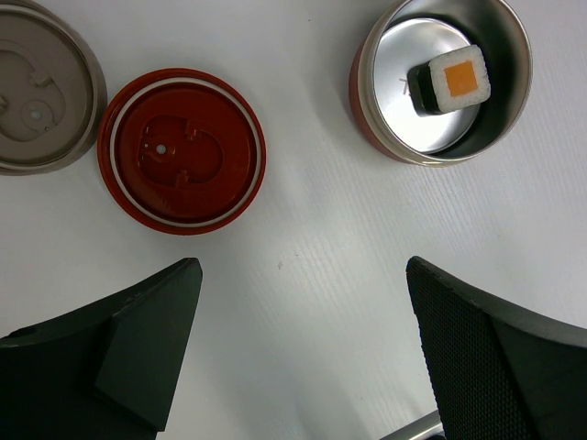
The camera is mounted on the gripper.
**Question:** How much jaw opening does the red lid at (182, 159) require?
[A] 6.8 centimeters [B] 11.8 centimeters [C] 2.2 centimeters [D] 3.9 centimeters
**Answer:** [B]

